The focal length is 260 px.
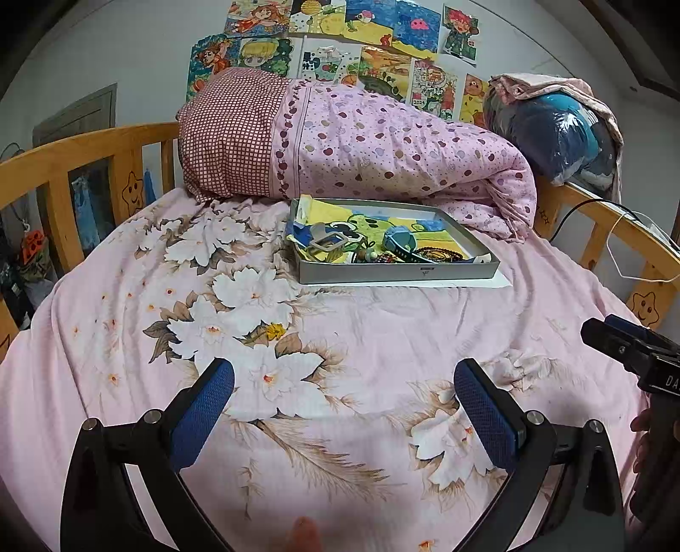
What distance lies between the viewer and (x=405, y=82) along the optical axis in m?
0.98

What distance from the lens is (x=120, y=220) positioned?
0.38 m

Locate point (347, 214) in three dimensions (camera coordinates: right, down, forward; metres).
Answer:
(0.012, -0.155, 0.545)

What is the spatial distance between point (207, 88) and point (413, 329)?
0.74 metres

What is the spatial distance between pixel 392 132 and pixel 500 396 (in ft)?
1.92

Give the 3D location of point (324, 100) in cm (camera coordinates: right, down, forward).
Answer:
(-4.2, -45.8, 52.3)

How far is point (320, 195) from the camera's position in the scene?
1.896ft

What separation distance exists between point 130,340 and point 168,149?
61.0 centimetres

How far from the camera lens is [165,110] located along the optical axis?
2.739 feet

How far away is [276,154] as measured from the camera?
0.50 metres

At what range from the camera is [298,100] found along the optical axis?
0.50 meters

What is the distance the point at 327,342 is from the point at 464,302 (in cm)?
21.9

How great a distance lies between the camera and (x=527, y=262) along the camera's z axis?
47.5 cm

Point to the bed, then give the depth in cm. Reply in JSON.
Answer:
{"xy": [383, 339], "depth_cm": 27.4}

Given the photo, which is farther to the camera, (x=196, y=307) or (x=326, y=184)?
(x=326, y=184)

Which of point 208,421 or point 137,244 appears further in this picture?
point 137,244

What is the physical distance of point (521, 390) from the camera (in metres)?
0.22

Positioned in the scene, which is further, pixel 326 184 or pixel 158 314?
pixel 326 184
